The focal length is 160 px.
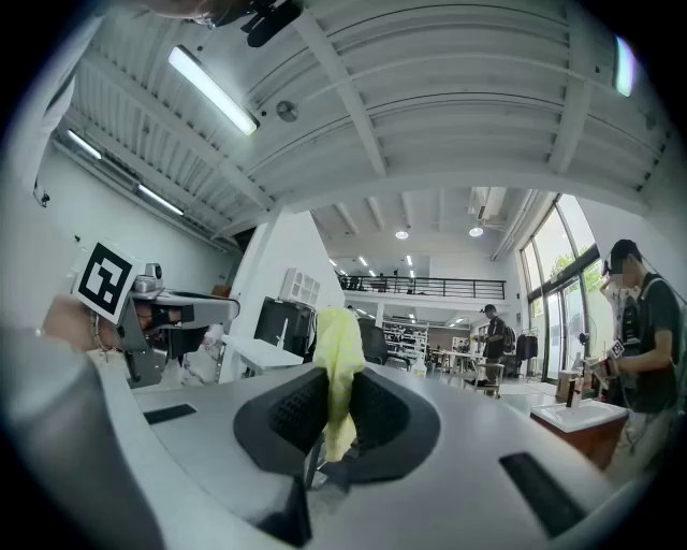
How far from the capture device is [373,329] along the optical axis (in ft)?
6.584

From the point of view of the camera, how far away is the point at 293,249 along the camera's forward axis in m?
3.509

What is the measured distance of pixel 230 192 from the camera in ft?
7.696

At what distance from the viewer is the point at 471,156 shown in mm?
1117

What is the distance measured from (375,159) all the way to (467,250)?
22.071 ft

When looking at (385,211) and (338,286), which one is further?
(385,211)

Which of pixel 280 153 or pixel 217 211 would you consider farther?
pixel 217 211

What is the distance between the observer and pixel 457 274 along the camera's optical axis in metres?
5.931

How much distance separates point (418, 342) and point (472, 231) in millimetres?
4646

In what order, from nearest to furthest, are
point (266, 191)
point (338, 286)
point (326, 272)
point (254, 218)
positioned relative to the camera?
point (266, 191), point (254, 218), point (326, 272), point (338, 286)

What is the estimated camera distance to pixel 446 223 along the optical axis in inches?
232.54

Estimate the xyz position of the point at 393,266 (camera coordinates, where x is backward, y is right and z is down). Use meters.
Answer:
(-7.726, 2.459, -0.673)

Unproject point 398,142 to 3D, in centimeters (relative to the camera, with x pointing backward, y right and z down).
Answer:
(-126.6, 54.8, -136.9)

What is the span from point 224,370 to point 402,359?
216.8 cm

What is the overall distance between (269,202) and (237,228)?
1.278 meters

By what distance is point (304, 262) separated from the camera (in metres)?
3.840

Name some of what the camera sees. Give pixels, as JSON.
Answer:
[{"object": "yellow cloth", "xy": [339, 355]}]

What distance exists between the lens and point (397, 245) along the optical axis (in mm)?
7358
